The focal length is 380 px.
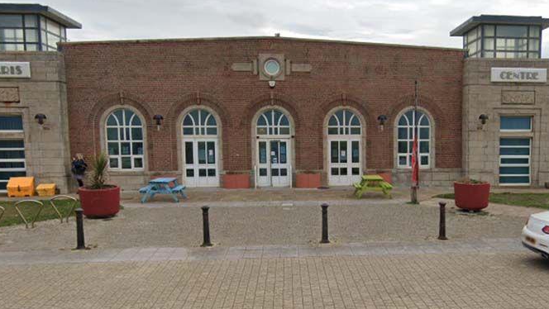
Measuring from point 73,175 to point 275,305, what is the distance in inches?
539

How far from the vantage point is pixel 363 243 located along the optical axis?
8.46 metres

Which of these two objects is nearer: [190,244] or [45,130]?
[190,244]

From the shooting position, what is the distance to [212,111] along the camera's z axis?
1664 cm

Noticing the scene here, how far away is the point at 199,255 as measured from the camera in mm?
7677

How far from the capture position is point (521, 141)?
1761 centimetres

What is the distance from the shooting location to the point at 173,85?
53.6ft

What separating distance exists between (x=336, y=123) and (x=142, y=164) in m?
8.91

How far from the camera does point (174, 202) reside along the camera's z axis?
1397 cm

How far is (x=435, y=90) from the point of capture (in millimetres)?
17237

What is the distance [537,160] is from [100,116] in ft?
64.8

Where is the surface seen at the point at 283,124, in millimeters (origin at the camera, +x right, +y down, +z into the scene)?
(375, -1379, 17018)

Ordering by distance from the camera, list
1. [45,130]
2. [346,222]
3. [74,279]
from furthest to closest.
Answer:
[45,130] → [346,222] → [74,279]

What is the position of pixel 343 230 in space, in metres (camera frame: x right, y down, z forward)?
(1.72, 1.91, 9.57)

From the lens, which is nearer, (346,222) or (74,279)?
(74,279)

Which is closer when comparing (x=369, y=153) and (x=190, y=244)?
(x=190, y=244)

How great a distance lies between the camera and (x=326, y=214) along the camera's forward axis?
8.40 metres

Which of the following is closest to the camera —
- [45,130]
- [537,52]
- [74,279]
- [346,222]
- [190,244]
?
[74,279]

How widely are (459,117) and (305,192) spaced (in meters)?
8.14

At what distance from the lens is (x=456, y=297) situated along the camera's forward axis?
5645 millimetres

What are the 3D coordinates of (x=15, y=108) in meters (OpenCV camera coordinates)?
(-10.97, -1.95, 15.52)

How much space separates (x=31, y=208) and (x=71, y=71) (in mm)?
6447

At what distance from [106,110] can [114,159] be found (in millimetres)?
2184
